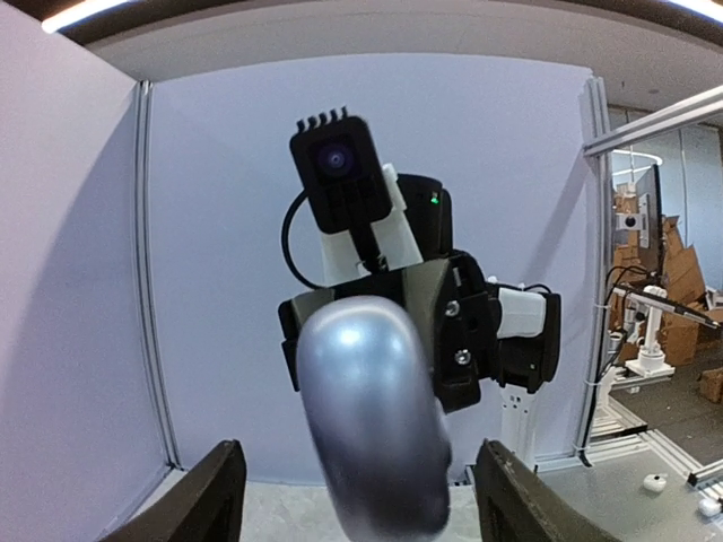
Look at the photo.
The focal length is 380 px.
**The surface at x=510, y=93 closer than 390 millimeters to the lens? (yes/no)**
no

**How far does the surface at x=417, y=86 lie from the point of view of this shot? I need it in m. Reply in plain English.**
The distance between the lens and the surface at x=417, y=86 is 0.729 meters.

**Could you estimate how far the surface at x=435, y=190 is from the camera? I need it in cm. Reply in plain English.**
The range from the camera to the surface at x=435, y=190 is 25.9 centimeters.

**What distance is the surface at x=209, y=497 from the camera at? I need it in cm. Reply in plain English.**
The camera is separated from the surface at x=209, y=497 by 6.9 centimeters.

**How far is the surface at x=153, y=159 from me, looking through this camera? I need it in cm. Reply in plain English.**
The surface at x=153, y=159 lies at roughly 78.3 centimeters from the camera.

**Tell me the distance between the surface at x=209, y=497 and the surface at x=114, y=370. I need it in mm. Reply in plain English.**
The distance from the surface at x=209, y=497 to the surface at x=114, y=370 is 794 millimeters.

